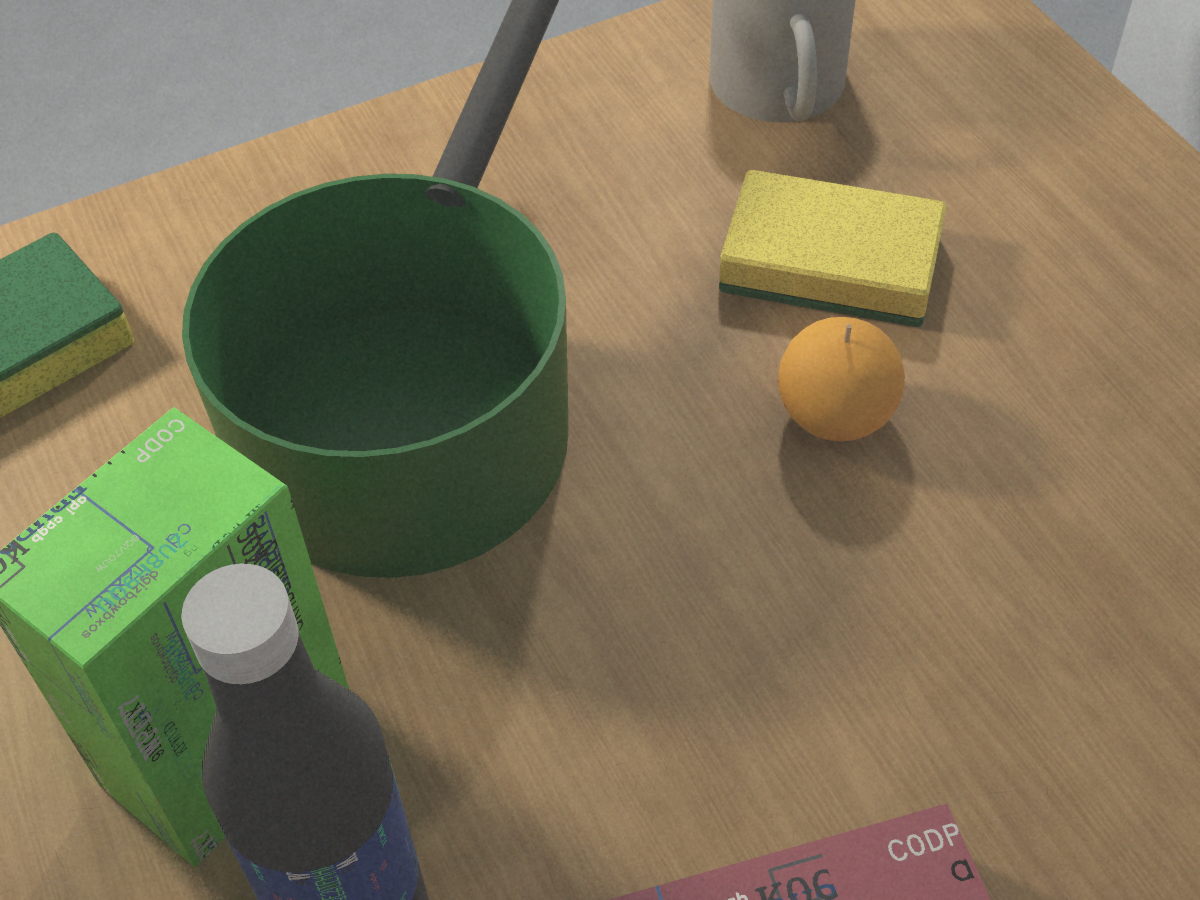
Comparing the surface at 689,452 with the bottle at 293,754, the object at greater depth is the surface at 689,452.
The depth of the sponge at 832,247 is 814 millimeters.
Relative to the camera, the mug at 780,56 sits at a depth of 877 millimeters.
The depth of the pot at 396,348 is 810 millimeters.
